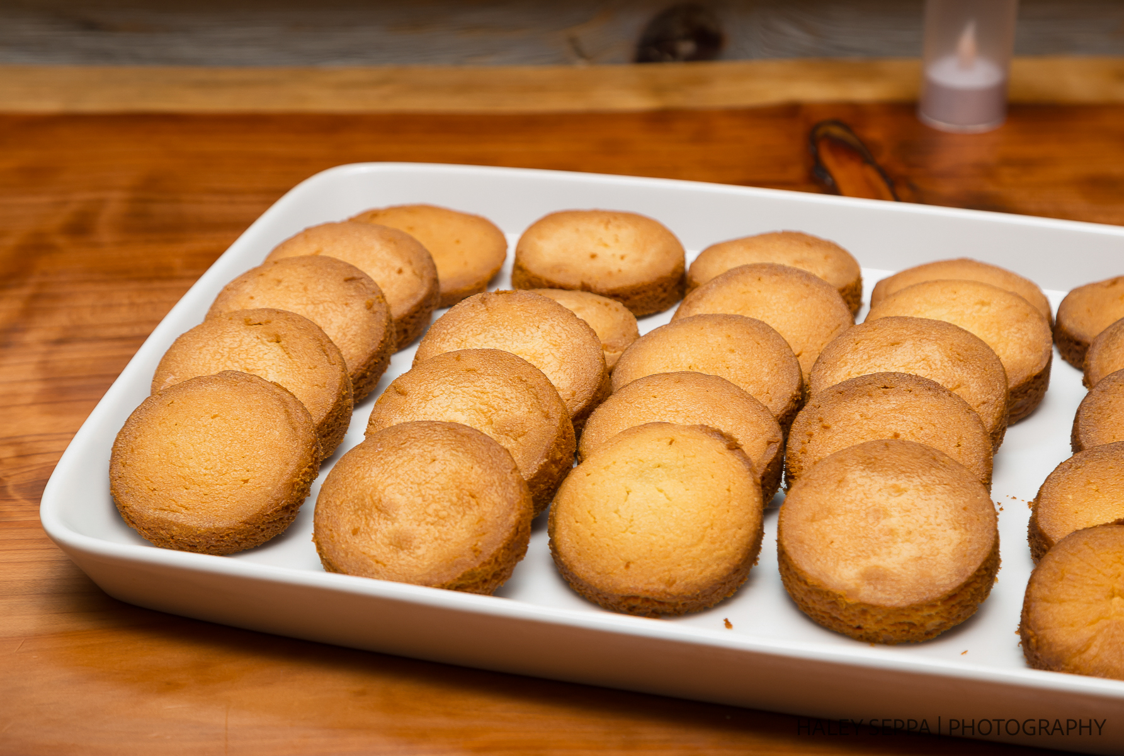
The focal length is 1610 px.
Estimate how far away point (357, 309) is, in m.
0.592
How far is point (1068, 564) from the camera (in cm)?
45.9
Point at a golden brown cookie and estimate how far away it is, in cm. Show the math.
Location: (889, 544)
Endpoints: (777, 541), (997, 544)
Size in pixels = √((997 − 777)² + (544 − 541)²) = 220 px
Actual size ≈ 6.5 cm
Distance from the camera = focal length × actual size / size in pixels = 1610 × 6.5 / 220 = 47.6 cm
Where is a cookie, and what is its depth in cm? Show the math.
Location: (425, 509)
Endpoints: (317, 508), (531, 509)
Size in pixels = √((531 − 317)² + (509 − 508)²) = 214 px
Actual size ≈ 6.4 cm
Distance from the camera = focal length × actual size / size in pixels = 1610 × 6.4 / 214 = 48.1 cm
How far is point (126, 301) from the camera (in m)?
0.685
